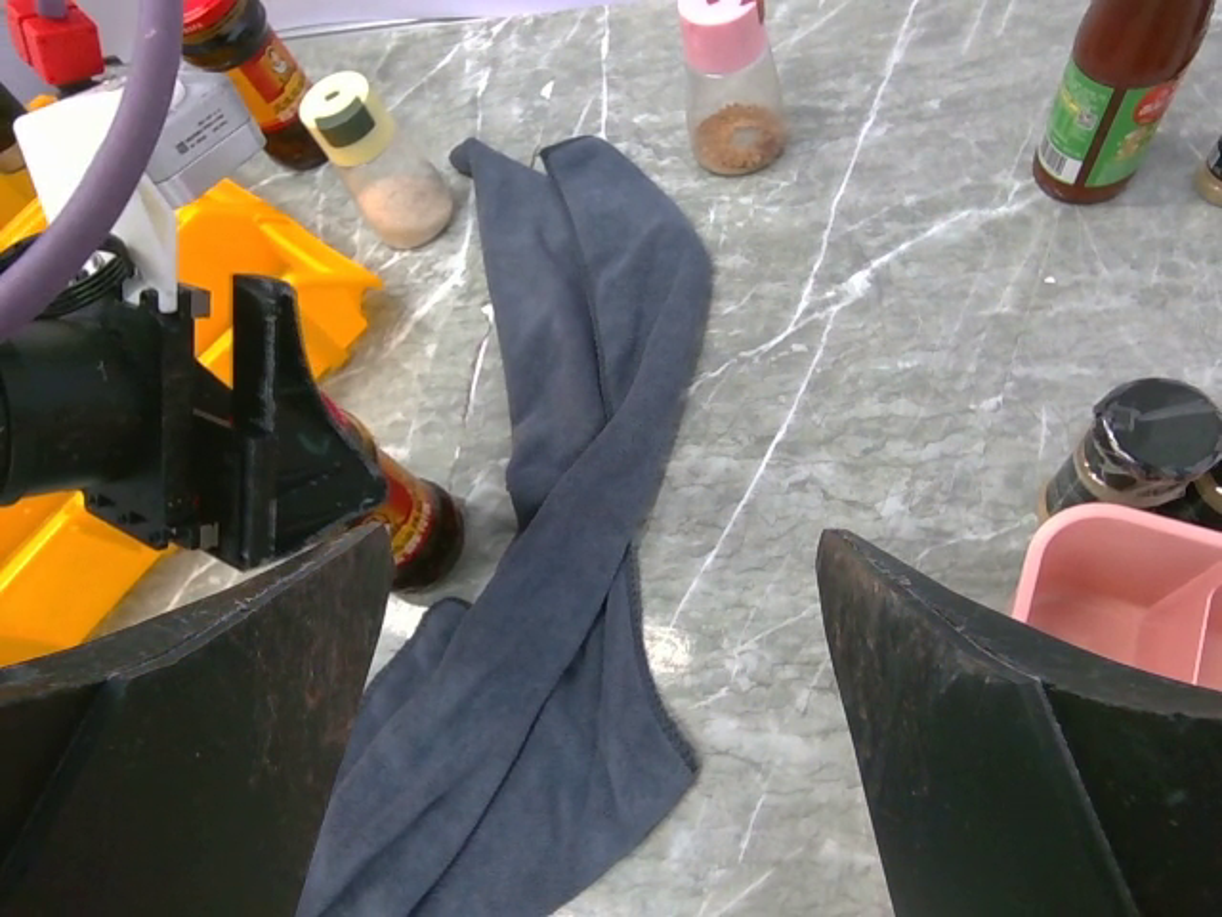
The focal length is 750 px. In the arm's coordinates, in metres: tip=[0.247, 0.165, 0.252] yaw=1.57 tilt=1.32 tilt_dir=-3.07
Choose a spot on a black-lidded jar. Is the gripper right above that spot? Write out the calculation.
Black-lidded jar: at (1152, 440)
Spot straight below the gripper: (748, 697)
Offset right in the picture ~ 0.160 m
Offset up in the picture ~ 0.071 m
Picture right, in the arm's axes = (cos(yaw), sin(yaw)) = (cos(1.57), sin(1.57)) = (0.001, 1.000)
Picture up, in the arm's axes = (-sin(yaw), cos(yaw)) = (-1.000, 0.001)
Move = offset right * picture right + offset up * picture up = 0.160 * (0.001, 1.000) + 0.071 * (-1.000, 0.001) = (-0.071, 0.160) m
Target = tip + move = (0.247, 0.165) + (-0.071, 0.160) = (0.176, 0.325) m
Distance to move = sqrt((-0.071)**2 + 0.160**2) = 0.175 m
Lined up (within 0.02 m)? 0.175 >= 0.02, so no
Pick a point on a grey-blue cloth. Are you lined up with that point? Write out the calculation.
Grey-blue cloth: at (520, 755)
Spot straight below the gripper: (748, 697)
Offset right in the picture ~ -0.111 m
Offset up in the picture ~ -0.027 m
Picture right, in the arm's axes = (cos(yaw), sin(yaw)) = (cos(1.57), sin(1.57)) = (0.001, 1.000)
Picture up, in the arm's axes = (-sin(yaw), cos(yaw)) = (-1.000, 0.001)
Move = offset right * picture right + offset up * picture up = -0.111 * (0.001, 1.000) + (-0.027) * (-1.000, 0.001) = (0.027, -0.111) m
Target = tip + move = (0.247, 0.165) + (0.027, -0.111) = (0.274, 0.054) m
Distance to move = sqrt(0.027**2 + (-0.111)**2) = 0.114 m
Lined up (within 0.02 m)? 0.114 >= 0.02, so no
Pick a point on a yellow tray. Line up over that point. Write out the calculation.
Yellow tray: at (69, 568)
Spot straight below the gripper: (748, 697)
Offset right in the picture ~ -0.374 m
Offset up in the picture ~ 0.070 m
Picture right, in the arm's axes = (cos(yaw), sin(yaw)) = (cos(1.57), sin(1.57)) = (0.001, 1.000)
Picture up, in the arm's axes = (-sin(yaw), cos(yaw)) = (-1.000, 0.001)
Move = offset right * picture right + offset up * picture up = -0.374 * (0.001, 1.000) + 0.070 * (-1.000, 0.001) = (-0.070, -0.374) m
Target = tip + move = (0.247, 0.165) + (-0.070, -0.374) = (0.177, -0.209) m
Distance to move = sqrt((-0.070)**2 + (-0.374)**2) = 0.380 m
Lined up before moving (within 0.02 m)? 0.380 >= 0.02, so no
